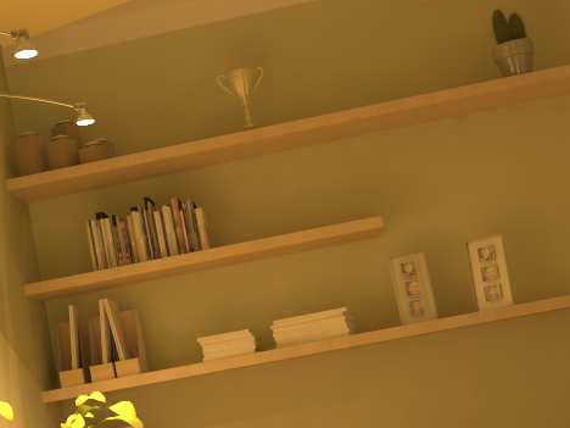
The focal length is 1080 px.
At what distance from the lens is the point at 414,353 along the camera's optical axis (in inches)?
163

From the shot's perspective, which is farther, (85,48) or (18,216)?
(85,48)

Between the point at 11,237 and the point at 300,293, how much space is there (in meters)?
1.12

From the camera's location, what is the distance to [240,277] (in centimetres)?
420

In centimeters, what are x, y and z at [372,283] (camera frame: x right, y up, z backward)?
(33, -27, -419)

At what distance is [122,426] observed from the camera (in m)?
4.13

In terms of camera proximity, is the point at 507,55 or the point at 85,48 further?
the point at 85,48

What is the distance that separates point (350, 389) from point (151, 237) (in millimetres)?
956

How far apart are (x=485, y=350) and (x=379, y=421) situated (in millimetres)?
480

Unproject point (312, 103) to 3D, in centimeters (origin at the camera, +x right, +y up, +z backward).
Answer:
(10, 43, -430)

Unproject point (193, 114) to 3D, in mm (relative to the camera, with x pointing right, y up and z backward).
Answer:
(-365, 393, -4303)

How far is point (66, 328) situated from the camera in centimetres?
414

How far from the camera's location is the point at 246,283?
4.20m

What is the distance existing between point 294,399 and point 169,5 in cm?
163

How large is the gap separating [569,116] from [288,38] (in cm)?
111

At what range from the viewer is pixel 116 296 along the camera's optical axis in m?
4.20

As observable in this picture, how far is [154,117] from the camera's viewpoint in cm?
430

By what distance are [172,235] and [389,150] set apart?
0.92 metres

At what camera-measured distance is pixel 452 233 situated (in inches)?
166

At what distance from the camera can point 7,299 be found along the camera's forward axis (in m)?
3.65
